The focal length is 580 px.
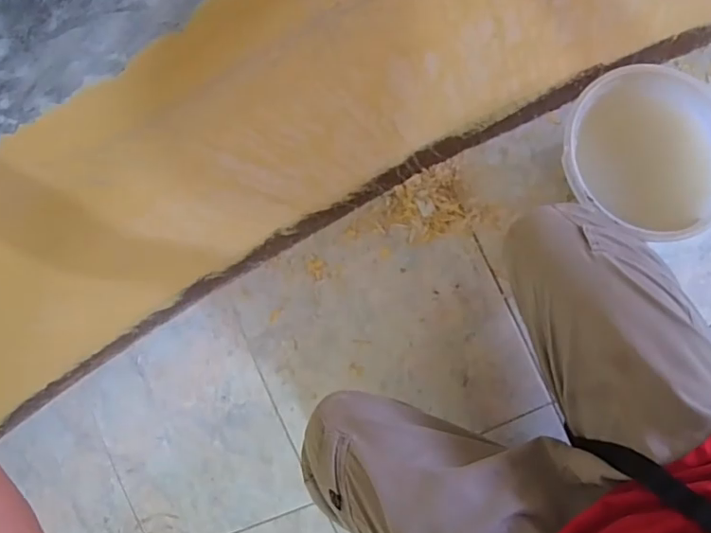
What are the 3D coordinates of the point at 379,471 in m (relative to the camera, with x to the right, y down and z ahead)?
(0.021, 0.214, 0.585)

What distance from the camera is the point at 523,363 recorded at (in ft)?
2.653

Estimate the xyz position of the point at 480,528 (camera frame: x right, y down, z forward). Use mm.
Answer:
(116, 254, 515)

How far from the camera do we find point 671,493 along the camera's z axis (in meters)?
0.410

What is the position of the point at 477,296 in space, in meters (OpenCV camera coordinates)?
(0.176, 0.043, 0.832)

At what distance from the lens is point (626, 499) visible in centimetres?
44.0

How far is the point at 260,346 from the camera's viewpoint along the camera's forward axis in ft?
3.076

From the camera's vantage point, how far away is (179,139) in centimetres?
47.0

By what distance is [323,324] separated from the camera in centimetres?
89.4

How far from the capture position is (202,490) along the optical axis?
97.2cm

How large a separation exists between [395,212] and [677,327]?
18.90 inches

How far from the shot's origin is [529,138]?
0.831 metres

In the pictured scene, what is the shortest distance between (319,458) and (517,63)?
0.505 m

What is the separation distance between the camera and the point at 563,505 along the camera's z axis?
0.514 m
